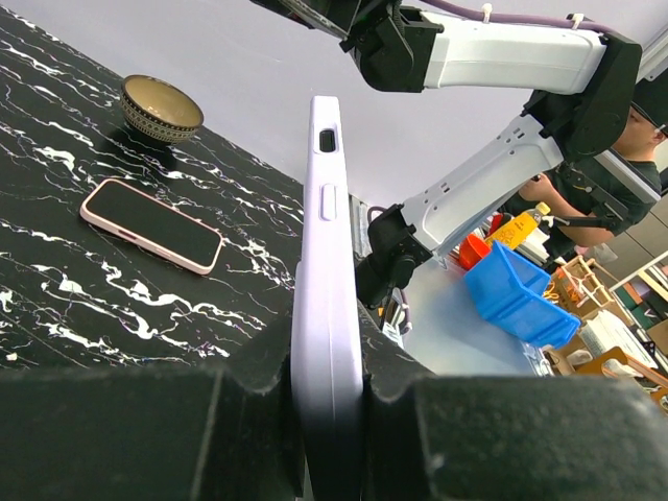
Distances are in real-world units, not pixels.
What distance is there between the spot at (169,65) and the spot at (259,85)?
Answer:
15.8 centimeters
i need the depth for the spot at (348,419)
Answer:
7.1 centimeters
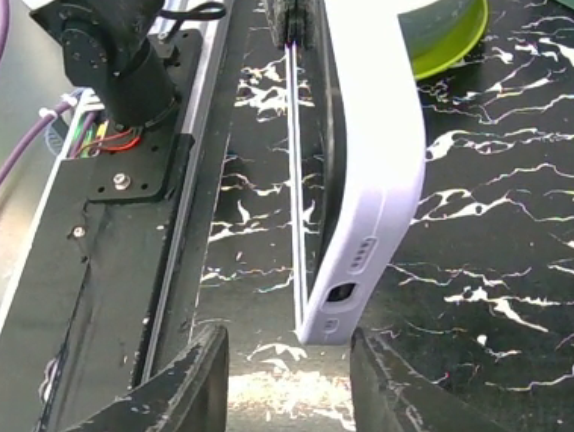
What distance is there between the spot at (547,297) and the spot at (124,75)?
Answer:
34.7 centimeters
i need the depth for the spot at (8,356)
Answer:
43.2 centimeters
